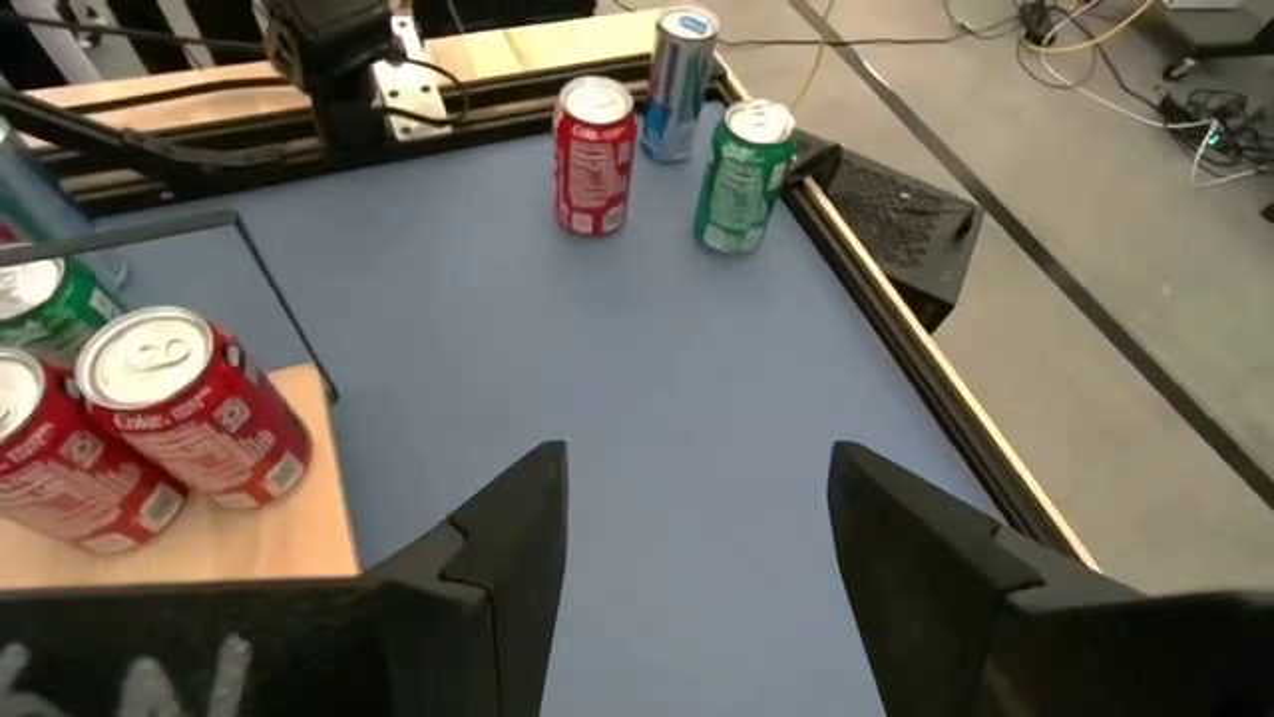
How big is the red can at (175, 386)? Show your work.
True size ≈ 12.3 cm
Edge pixels: (99, 332), (300, 475)
Apparent size = √((300 − 99)² + (475 − 332)²) = 247 px
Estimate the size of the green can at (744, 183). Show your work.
True size ≈ 12.5 cm
Edge pixels: (729, 252), (763, 100)
Apparent size = √((763 − 729)² + (252 − 100)²) = 156 px
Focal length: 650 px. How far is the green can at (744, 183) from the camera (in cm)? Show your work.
Depth = focal length × true size ÷ apparent size = 650 × 12.5 ÷ 156 = 52.1 cm
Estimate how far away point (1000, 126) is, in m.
2.163
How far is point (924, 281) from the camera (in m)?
0.955
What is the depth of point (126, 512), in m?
0.327
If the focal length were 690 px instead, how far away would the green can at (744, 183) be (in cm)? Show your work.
Depth = focal length × true size ÷ apparent size = 690 × 12.5 ÷ 156 = 55.3 cm
